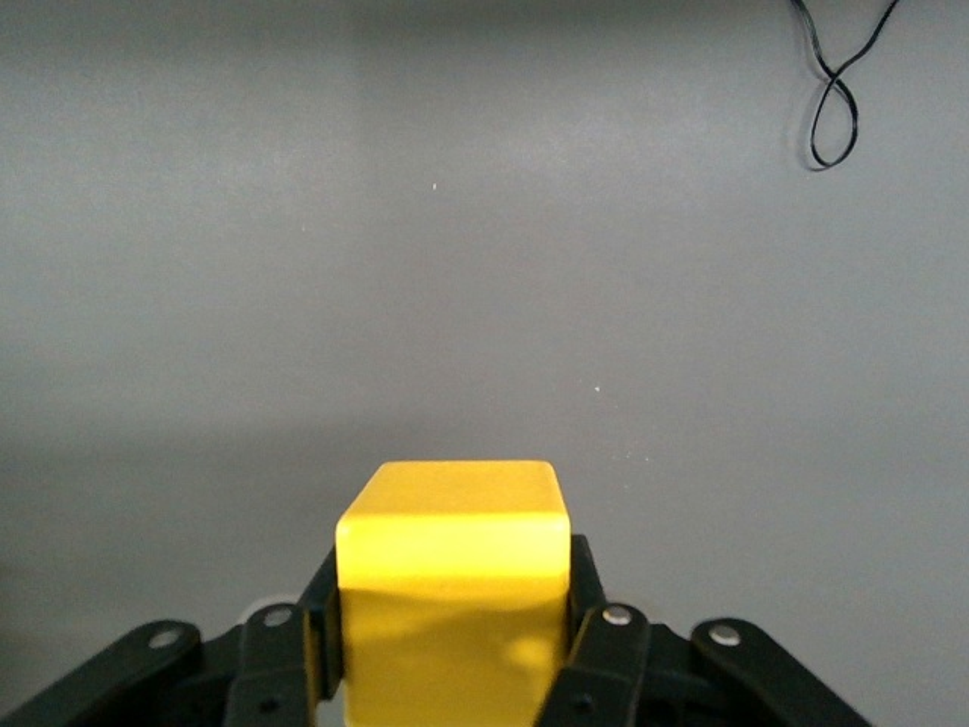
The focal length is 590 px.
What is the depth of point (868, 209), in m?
0.516
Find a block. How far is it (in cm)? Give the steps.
Pixel: (456, 562)
Edge pixels: (339, 593), (568, 593)
Apparent size = 568 - 339 = 229 px
Real size: about 4.8 cm
Depth = focal length * real size / apparent size = 590 * 4.8 / 229 = 12.4 cm
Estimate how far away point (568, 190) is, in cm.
51.4
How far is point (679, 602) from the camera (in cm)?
59.8
